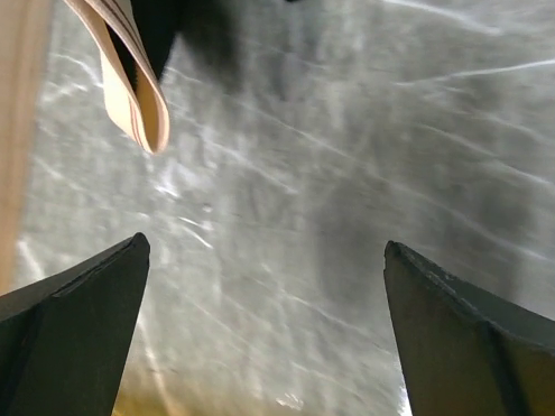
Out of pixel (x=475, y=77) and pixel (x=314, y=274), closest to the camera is pixel (x=475, y=77).
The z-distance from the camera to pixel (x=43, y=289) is 3.9 inches.
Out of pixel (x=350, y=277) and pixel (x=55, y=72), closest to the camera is pixel (x=350, y=277).
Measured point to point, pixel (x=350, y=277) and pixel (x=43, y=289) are 5.7 inches apart.
